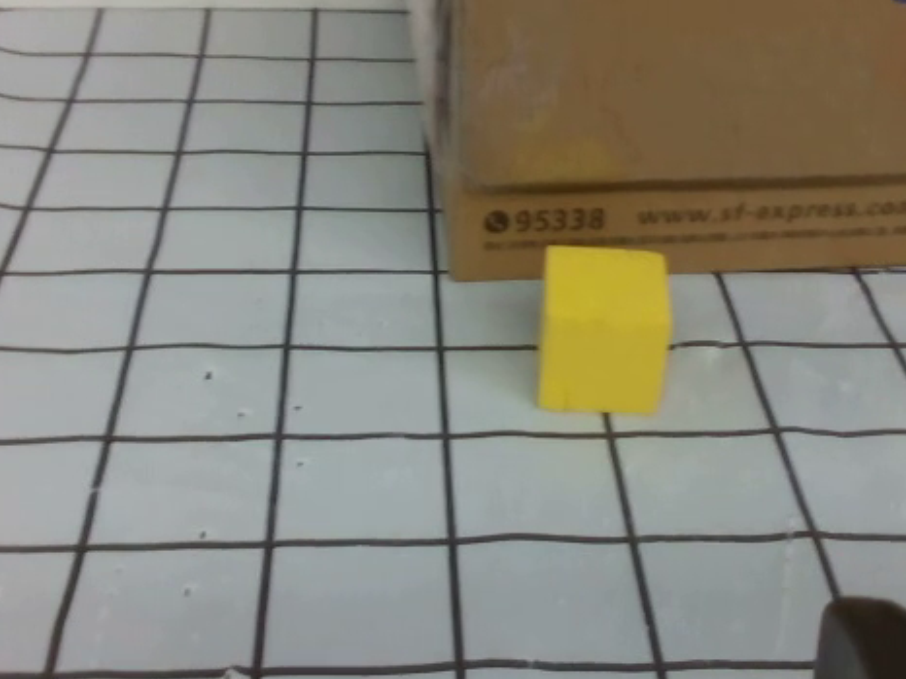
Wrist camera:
The z-distance from the camera to the yellow cube at 603,325 is 336 mm.
In reality, the yellow cube at 603,325 is 37 mm wide.
